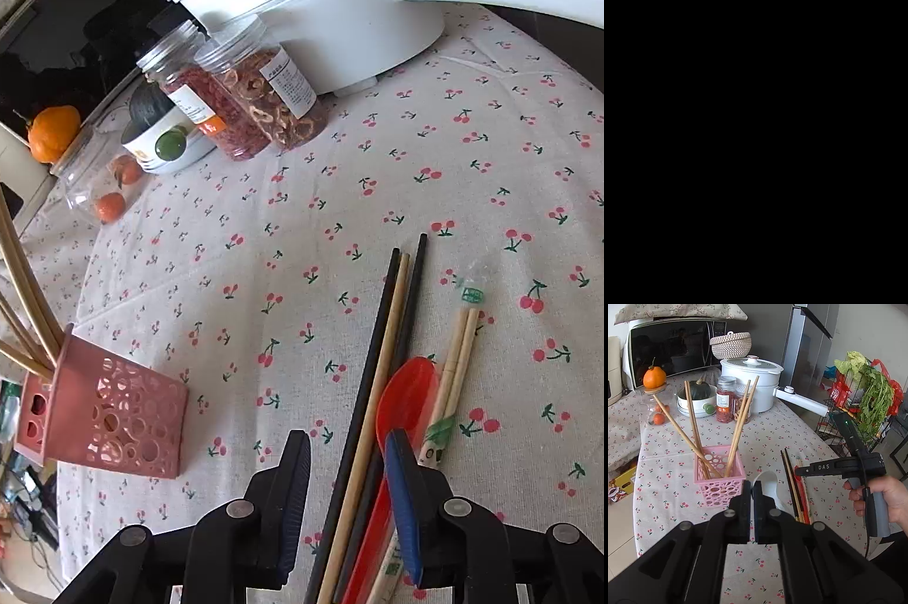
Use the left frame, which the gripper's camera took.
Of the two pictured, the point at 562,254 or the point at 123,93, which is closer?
the point at 562,254

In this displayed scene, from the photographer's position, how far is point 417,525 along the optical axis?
0.063 metres

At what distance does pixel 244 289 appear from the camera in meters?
0.251

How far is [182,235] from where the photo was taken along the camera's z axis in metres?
0.328

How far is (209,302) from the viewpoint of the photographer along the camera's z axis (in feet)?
0.870

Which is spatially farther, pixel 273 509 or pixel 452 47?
pixel 452 47

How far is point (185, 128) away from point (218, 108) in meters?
0.059

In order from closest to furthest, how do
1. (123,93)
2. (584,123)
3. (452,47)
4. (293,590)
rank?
1. (293,590)
2. (584,123)
3. (452,47)
4. (123,93)

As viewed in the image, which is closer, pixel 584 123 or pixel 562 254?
pixel 562 254

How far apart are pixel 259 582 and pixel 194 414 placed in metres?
0.178

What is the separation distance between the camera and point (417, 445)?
14.0cm

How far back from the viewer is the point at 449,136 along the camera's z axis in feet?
0.715

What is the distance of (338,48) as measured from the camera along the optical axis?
0.248m

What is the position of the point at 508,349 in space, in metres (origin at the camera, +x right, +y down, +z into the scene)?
(0.093, 0.020, 0.143)

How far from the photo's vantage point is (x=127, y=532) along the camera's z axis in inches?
2.60

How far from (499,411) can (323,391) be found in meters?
0.090

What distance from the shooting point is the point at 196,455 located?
0.694 feet

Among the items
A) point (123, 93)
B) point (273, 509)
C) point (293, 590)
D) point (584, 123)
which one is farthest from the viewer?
point (123, 93)

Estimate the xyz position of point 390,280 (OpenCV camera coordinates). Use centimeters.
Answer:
(4.7, -1.2, 19.1)

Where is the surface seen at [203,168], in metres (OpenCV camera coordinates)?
(-0.111, -0.149, 0.371)

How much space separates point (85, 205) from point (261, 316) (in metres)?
0.374

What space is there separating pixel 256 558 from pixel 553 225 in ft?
0.645

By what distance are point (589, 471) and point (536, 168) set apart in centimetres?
17.1
